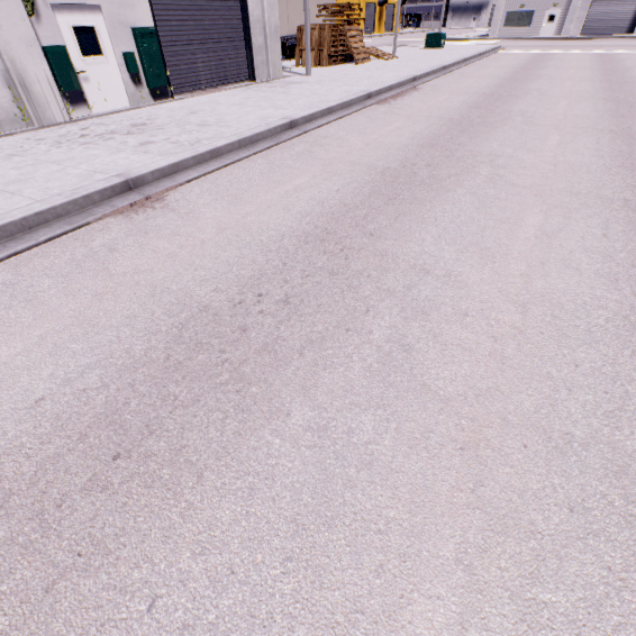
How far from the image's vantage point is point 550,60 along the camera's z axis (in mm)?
23441

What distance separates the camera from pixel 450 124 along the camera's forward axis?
32.1 ft

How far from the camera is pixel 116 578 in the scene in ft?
5.81

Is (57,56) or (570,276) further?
(57,56)

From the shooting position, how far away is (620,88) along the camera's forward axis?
1389 cm

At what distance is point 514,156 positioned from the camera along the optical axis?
7351 millimetres

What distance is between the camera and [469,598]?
1.69 metres

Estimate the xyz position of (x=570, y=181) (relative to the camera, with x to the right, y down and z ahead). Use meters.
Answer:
(4.23, -2.28, 6.17)

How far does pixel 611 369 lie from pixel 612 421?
0.57m

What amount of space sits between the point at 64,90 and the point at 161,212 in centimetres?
809

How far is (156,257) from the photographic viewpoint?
14.4ft

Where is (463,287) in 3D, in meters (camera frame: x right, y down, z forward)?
(1.51, -0.32, 3.77)

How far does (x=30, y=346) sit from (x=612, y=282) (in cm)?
568

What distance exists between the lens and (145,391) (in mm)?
2734

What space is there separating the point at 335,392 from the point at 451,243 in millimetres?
2815

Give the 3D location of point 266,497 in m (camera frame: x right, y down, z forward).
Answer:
(-0.30, 1.06, 2.08)

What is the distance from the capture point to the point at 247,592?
172 centimetres

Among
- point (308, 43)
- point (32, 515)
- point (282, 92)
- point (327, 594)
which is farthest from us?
point (308, 43)

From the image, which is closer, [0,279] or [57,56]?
[0,279]

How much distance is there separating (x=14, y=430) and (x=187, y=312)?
1582mm

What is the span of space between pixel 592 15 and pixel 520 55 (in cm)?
2709

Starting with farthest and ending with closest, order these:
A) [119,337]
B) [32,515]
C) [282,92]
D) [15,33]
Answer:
[282,92] → [15,33] → [119,337] → [32,515]
